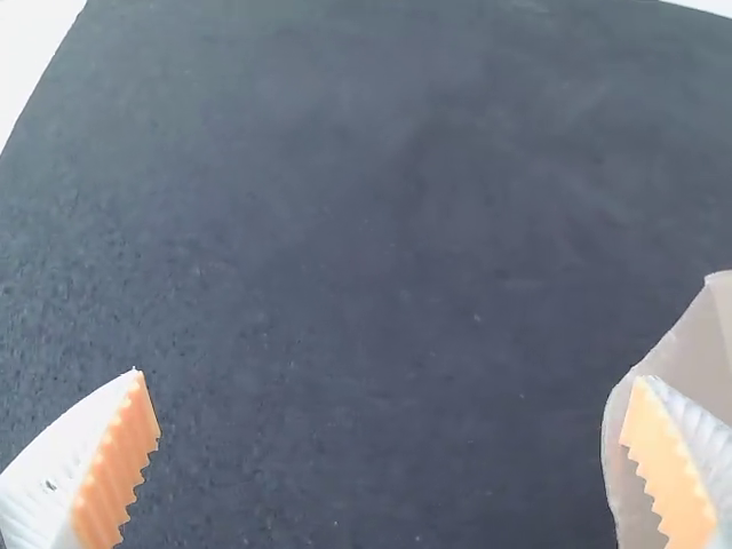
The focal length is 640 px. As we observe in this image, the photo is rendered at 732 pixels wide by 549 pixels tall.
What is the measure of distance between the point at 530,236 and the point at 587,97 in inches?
6.97

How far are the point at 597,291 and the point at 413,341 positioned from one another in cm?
11.1

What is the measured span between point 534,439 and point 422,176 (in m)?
0.179

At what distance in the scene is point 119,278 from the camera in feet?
1.032

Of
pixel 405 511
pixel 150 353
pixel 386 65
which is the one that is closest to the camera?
pixel 405 511

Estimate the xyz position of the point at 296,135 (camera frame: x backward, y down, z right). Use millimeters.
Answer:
(-399, -98, -64)

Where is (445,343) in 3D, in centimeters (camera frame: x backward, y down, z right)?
(-30.7, 2.8, 2.5)

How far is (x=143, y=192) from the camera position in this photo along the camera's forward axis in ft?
1.171

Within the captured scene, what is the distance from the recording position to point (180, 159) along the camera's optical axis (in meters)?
0.378

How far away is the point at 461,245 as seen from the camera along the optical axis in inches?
13.74

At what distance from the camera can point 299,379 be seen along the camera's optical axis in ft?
0.944

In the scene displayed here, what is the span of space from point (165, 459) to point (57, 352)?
8.8 cm

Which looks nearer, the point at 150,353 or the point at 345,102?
the point at 150,353

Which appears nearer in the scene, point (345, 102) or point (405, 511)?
point (405, 511)

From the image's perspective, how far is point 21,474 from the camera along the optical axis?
89 millimetres

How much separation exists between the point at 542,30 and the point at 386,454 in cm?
43.4

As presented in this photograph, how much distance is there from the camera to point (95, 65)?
453 millimetres

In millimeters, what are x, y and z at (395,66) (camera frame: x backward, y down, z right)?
(-464, -169, 1)

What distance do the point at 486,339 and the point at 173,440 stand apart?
0.523 feet

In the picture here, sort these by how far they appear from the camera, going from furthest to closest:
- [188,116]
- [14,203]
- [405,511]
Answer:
[188,116]
[14,203]
[405,511]

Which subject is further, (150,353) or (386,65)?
(386,65)

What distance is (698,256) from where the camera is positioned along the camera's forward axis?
0.362 meters

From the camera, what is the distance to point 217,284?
0.318 m
